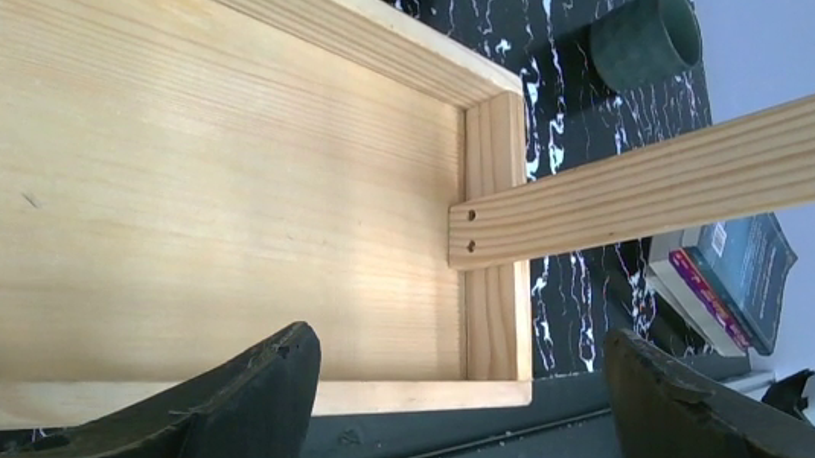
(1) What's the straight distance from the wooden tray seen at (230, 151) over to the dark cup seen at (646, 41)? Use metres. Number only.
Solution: 0.428
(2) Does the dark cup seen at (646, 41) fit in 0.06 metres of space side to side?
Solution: No.
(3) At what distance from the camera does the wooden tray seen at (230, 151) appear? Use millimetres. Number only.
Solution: 317
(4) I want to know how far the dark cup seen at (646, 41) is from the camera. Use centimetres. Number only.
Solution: 57.8
